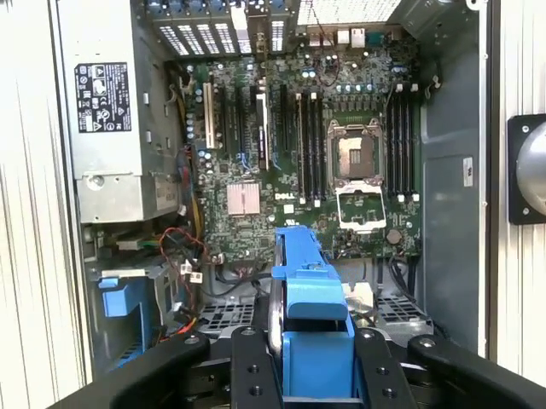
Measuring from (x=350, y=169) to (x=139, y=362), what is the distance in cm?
42.3

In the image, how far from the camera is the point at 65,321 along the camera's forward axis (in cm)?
51.8

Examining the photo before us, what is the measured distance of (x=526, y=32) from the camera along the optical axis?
0.483 m

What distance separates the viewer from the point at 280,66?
0.466 m

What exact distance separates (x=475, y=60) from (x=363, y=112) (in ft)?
0.518

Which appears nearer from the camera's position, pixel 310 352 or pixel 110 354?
pixel 310 352

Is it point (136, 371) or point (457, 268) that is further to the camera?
point (457, 268)

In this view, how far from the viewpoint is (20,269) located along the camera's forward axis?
1.681ft

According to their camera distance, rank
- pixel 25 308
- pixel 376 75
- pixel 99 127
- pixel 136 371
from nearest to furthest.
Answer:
pixel 136 371 → pixel 99 127 → pixel 376 75 → pixel 25 308

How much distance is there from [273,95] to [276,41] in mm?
71

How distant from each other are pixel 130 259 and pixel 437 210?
38.5 centimetres

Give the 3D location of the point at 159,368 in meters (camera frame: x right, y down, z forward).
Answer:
(-0.030, 0.043, 0.090)

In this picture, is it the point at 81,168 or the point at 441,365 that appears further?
the point at 81,168

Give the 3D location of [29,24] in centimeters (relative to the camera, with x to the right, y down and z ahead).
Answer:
(-34.0, -25.9, 46.7)

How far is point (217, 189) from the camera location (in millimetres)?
479

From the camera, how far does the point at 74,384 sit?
52.5cm

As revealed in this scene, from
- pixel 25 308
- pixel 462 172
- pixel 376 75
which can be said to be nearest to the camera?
pixel 462 172

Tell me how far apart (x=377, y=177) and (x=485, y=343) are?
23.8cm

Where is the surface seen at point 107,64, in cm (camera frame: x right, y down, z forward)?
(-15.6, -13.8, 31.8)

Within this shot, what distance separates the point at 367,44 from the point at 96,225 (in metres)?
0.408

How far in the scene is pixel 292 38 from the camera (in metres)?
0.433

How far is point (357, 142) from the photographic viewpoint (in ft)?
1.552

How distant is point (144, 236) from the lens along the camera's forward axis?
1.354 ft
